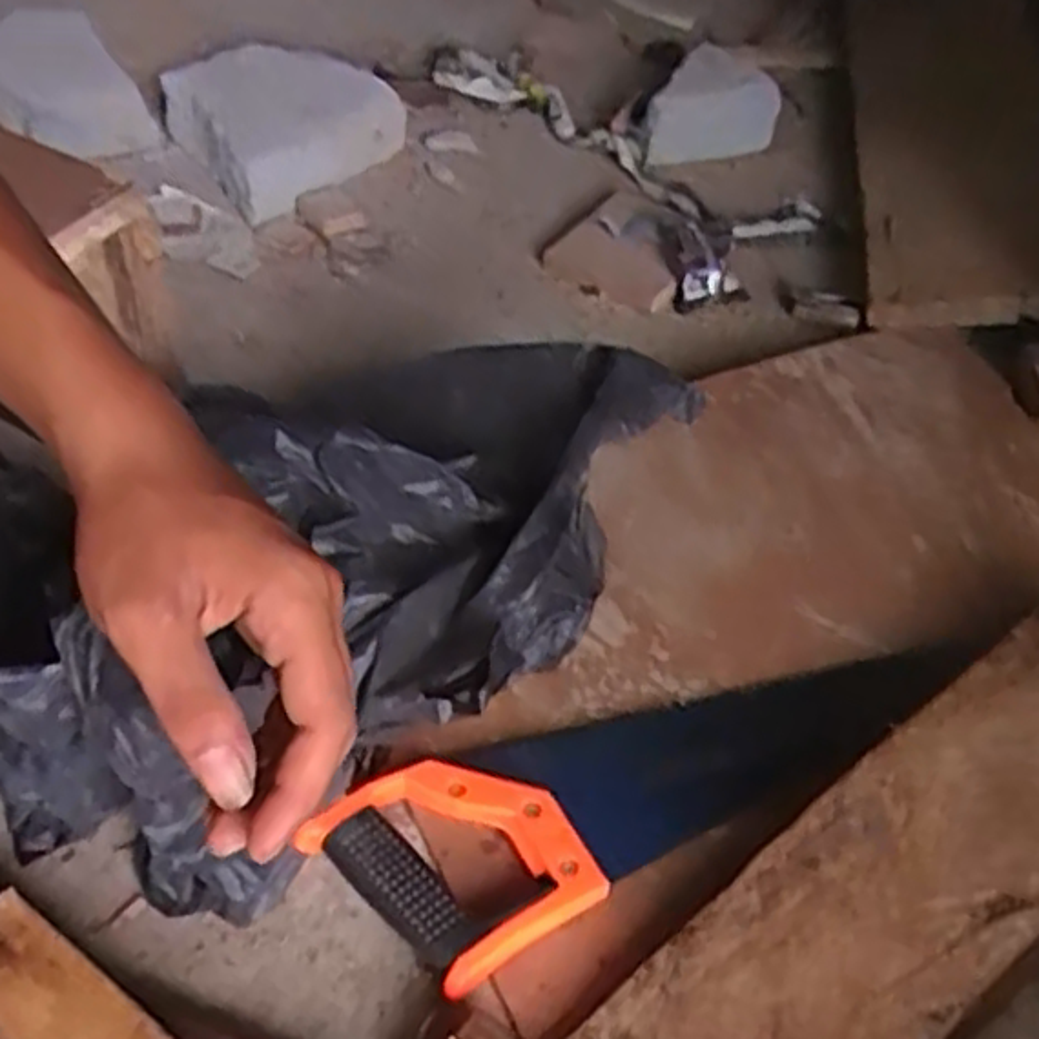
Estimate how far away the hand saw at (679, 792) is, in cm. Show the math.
Edges: (445, 978), (978, 649)
Physical size ~ 36.1 cm
Size in pixels = sqrt((978 - 445)**2 + (978 - 649)**2) = 626 px
Focal length ~ 1090 px
Distance = focal length * physical size / size in pixels = 1090 * 36.1 / 626 = 62.9 cm
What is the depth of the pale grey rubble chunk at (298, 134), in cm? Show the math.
Edges: (201, 166), (375, 74)
Physical size ~ 18.9 cm
Size in pixels = sqrt((375 - 201)**2 + (166 - 74)**2) = 197 px
Distance = focal length * physical size / size in pixels = 1090 * 18.9 / 197 = 104.6 cm
